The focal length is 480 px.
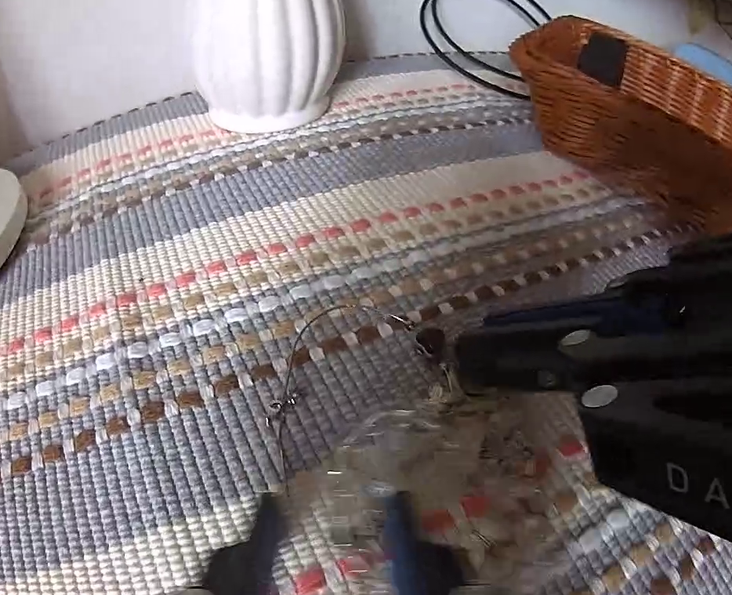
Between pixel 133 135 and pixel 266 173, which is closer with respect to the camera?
pixel 266 173

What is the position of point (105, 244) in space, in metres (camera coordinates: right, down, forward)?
(-0.118, -0.028, 0.199)

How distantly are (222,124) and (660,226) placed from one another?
258mm

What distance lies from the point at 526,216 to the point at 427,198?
4.9 centimetres

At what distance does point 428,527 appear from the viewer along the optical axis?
12.2 cm

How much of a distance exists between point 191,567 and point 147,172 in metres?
0.209

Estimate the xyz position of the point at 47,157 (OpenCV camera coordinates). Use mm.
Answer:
(-205, -102, 261)

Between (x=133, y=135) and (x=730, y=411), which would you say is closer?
(x=730, y=411)

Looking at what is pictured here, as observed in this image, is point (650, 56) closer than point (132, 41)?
No

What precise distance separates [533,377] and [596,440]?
44 millimetres

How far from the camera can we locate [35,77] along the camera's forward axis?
0.254 m

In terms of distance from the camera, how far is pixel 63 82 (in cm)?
26.8

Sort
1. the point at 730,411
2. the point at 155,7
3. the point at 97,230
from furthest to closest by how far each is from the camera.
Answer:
the point at 155,7 → the point at 97,230 → the point at 730,411

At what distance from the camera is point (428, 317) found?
176mm

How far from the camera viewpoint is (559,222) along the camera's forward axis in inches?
8.89

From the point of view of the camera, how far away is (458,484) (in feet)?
0.431

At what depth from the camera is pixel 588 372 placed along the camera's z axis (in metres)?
0.099

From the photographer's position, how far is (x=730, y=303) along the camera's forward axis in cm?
10.3

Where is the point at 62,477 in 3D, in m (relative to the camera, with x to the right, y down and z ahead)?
(-0.096, 0.053, 0.123)

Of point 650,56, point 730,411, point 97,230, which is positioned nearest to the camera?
point 730,411

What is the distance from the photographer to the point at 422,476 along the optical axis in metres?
0.132

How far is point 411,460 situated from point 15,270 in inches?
7.88

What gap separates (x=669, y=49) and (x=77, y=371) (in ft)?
2.444
